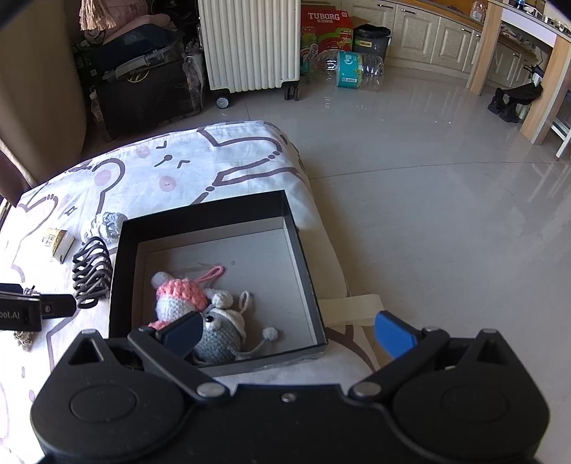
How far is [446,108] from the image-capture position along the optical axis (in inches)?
38.94

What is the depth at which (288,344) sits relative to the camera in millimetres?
261

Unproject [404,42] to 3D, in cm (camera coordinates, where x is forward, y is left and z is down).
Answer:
(115.4, -69.6, -125.8)

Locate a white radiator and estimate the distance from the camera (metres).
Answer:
[250,43], 0.710 metres

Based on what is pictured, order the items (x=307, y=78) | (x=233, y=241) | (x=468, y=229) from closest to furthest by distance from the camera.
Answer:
(x=233, y=241)
(x=468, y=229)
(x=307, y=78)

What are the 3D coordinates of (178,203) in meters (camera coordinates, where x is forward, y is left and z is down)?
(0.373, 0.170, -0.066)

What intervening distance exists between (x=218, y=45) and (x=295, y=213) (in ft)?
2.525

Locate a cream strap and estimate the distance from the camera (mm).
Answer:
(352,308), 295 mm

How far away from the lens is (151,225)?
0.283 metres

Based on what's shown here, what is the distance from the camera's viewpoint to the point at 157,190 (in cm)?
39.3

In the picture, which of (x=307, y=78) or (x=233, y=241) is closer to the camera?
(x=233, y=241)

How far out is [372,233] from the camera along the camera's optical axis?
1.855 feet

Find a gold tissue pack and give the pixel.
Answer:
[59,243]

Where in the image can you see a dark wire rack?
(90, 271)

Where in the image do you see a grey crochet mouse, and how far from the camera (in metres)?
(223, 336), 0.220 metres

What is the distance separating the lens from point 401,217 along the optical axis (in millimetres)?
592

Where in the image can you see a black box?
[213,211]

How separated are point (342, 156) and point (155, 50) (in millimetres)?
763

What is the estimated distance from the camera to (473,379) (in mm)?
51

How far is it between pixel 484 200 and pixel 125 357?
34.67 inches

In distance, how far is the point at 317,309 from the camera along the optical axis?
21.7cm

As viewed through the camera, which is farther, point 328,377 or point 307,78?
point 307,78

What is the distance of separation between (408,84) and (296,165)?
1149mm
